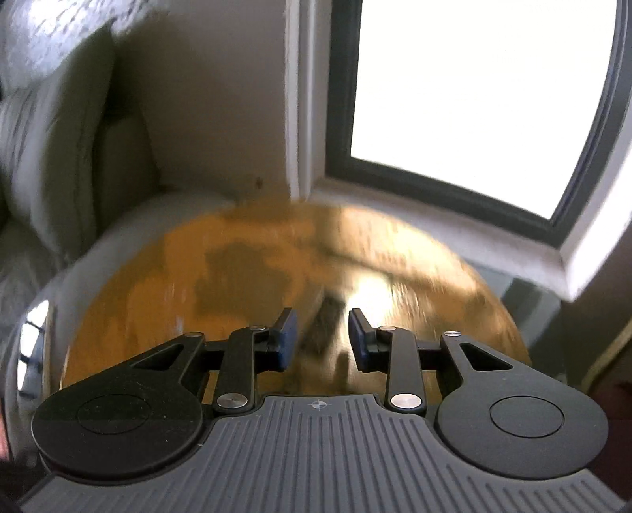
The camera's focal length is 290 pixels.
Looking through the camera, the spot at pixel 278,339 is about 3.8 in away.
From the lens, the spot at pixel 263,185 is about 18.1 in away.
Measured from the camera, the spot at pixel 447,69 is 13.5 in away.
The spot at pixel 223,135 has a depth from the camera of 16.7 in.
The Euclidean distance from the spot at pixel 81,249 to the spot at pixel 263,185 measures 13.8 in.
The distance from the spot at pixel 566,368 to the spot at pixel 447,69 is 18.0 in.
The distance between the camera and the spot at pixel 566,368 comes out to 10.8 in.
A straight line from the spot at pixel 223,135 to the spot at pixel 278,339 would be 16.5 in long.
